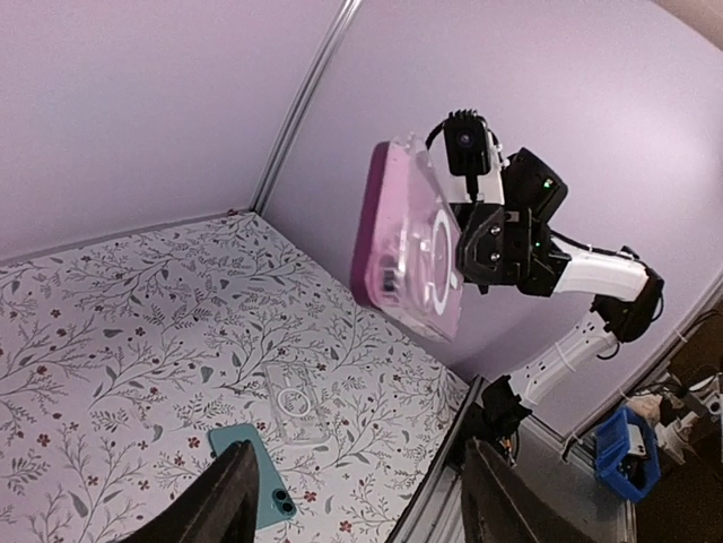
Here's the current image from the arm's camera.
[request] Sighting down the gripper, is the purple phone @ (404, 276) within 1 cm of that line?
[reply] No
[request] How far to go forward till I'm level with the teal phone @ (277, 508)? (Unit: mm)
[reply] About 176 mm along the axis.
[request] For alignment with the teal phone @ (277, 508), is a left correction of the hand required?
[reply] Yes
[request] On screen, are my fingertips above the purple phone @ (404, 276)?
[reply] No.
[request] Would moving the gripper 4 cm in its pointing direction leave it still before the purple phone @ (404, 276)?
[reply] Yes
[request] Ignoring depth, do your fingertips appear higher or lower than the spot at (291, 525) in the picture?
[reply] In the picture, the fingertips appear higher than the spot at (291, 525).
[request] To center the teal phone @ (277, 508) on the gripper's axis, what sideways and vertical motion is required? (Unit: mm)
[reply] Move the gripper 101 mm left and 358 mm down.
